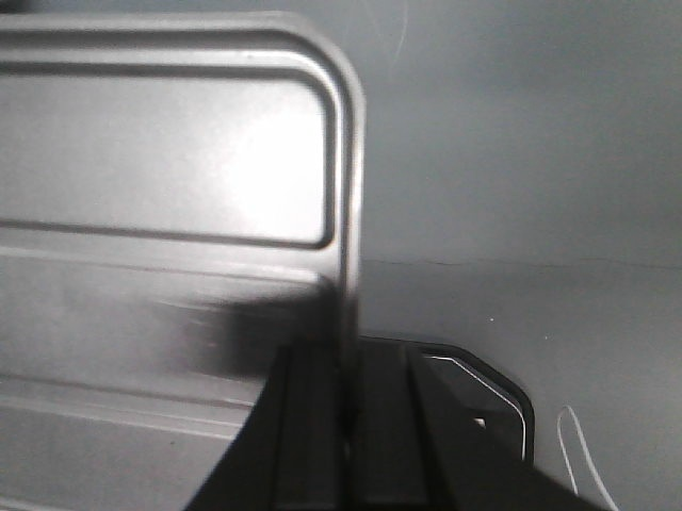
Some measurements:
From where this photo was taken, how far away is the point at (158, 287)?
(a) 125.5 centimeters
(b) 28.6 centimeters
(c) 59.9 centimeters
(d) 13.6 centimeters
d

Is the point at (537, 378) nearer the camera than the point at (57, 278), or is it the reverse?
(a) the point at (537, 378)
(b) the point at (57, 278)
b

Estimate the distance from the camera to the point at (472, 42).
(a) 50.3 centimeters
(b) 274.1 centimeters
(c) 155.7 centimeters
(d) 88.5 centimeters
d

